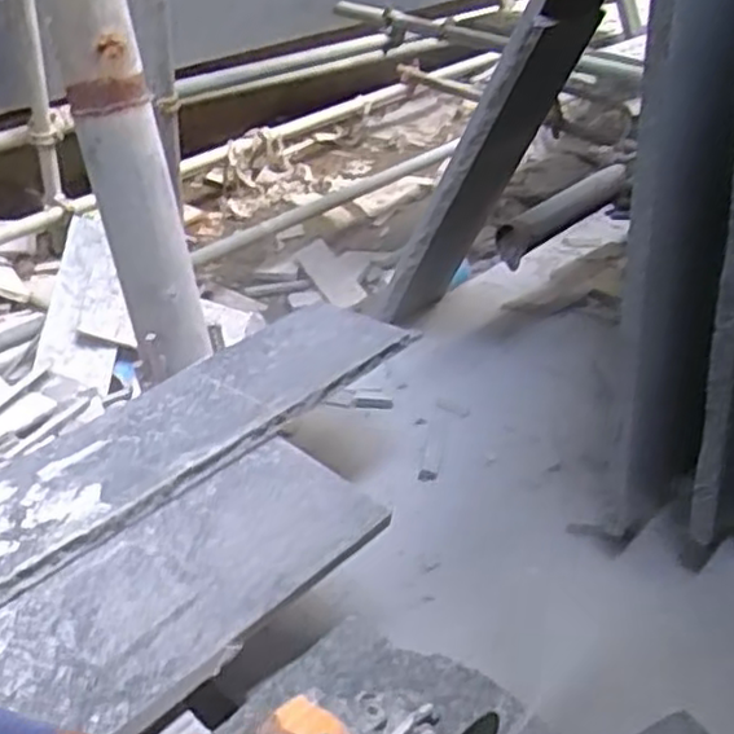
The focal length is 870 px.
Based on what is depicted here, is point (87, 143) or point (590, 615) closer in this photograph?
point (590, 615)

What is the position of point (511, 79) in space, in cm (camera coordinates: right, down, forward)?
(15.4, -30.6, 92.2)

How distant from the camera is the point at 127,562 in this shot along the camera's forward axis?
0.67 meters

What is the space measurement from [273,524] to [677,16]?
0.49 m

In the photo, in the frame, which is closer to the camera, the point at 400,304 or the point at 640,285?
the point at 640,285

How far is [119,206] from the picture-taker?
4.073 feet

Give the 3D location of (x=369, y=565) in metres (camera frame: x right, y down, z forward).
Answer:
(0.002, 0.197, 0.879)

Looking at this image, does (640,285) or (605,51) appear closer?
(640,285)

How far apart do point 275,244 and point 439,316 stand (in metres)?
1.46

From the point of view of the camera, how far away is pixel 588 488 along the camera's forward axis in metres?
0.95

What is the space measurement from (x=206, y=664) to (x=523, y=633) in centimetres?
33.0

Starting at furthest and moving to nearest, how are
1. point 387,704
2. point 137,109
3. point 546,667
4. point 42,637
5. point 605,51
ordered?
1. point 605,51
2. point 137,109
3. point 546,667
4. point 42,637
5. point 387,704

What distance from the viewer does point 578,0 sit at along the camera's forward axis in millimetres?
885

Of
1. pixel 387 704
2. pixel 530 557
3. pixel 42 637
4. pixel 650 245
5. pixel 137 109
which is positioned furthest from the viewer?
pixel 137 109

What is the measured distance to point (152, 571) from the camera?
66.3cm

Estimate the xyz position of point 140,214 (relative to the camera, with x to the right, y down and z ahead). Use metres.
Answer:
(-0.329, -0.222, 1.235)

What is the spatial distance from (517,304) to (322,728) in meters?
0.91

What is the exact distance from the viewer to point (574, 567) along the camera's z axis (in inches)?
34.26

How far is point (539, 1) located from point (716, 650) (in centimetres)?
63.7

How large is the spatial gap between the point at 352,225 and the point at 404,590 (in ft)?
7.16

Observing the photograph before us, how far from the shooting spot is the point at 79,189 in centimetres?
276.6

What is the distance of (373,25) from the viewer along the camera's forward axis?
2.57 metres

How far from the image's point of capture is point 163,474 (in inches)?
28.44
